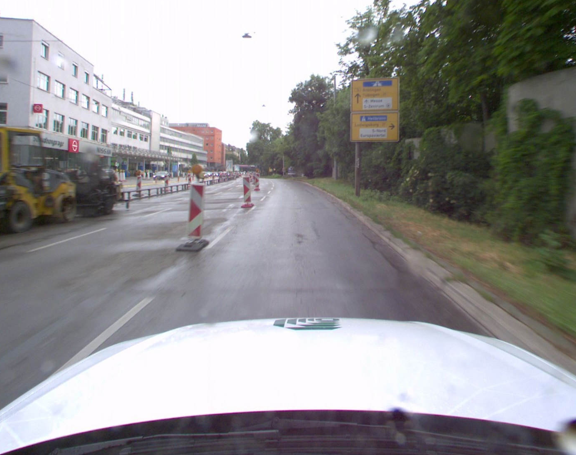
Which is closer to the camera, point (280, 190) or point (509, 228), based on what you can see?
point (509, 228)

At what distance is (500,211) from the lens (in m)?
9.25

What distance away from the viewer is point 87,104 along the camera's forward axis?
5715 centimetres

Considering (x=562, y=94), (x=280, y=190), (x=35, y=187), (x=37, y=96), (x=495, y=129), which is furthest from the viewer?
(x=37, y=96)

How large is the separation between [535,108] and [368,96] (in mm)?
11204

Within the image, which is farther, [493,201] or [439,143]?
[439,143]

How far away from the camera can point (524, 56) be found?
7.79 m

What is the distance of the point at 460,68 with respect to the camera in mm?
11102

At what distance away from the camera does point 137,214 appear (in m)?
14.6

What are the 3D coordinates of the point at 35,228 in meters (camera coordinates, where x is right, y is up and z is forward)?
(-6.80, 0.04, 11.26)

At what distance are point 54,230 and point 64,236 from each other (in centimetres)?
113

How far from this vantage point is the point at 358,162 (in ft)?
96.9

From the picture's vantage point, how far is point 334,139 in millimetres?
30644

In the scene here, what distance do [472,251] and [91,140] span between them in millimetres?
63293

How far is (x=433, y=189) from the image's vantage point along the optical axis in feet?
48.3

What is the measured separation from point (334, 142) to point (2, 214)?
78.6ft

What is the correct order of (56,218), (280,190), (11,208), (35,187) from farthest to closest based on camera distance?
1. (280,190)
2. (56,218)
3. (35,187)
4. (11,208)

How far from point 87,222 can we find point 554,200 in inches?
482

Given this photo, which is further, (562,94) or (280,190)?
(280,190)

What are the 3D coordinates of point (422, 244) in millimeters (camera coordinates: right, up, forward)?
(2485, -267, 7423)

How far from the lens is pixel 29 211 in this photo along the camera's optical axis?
10908 mm

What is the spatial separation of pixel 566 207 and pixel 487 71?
15.2 ft

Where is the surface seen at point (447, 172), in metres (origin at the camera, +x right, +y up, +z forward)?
(5.99, 2.07, 14.65)
